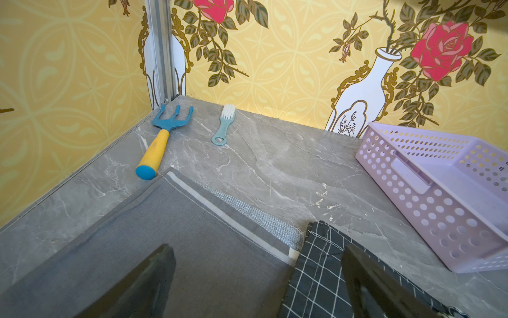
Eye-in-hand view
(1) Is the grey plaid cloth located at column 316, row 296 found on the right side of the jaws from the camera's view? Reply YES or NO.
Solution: YES
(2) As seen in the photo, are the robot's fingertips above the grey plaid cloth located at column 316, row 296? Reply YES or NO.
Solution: YES
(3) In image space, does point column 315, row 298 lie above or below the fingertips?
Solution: below
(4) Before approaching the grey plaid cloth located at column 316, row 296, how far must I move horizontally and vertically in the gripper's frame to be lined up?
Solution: 2.3 inches right, 4.0 inches down
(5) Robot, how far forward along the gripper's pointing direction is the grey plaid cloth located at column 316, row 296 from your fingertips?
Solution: ~1.2 inches
